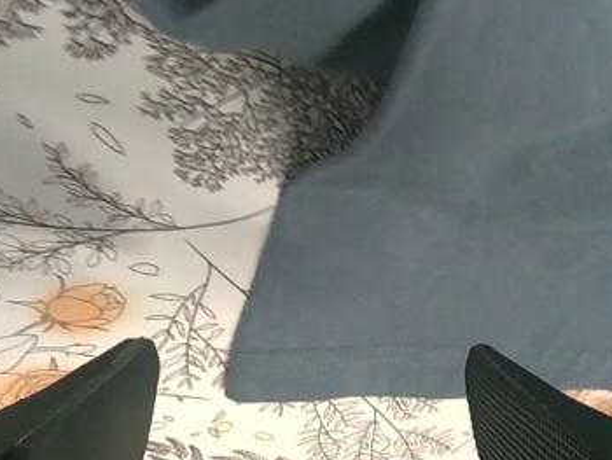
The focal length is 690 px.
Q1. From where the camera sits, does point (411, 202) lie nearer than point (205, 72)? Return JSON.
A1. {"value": false}

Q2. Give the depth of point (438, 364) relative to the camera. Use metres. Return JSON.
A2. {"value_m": 0.224}

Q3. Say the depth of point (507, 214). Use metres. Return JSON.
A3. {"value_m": 0.173}

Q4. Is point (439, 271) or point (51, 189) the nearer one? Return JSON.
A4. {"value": "point (51, 189)"}

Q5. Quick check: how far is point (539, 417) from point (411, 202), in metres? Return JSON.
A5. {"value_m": 0.080}

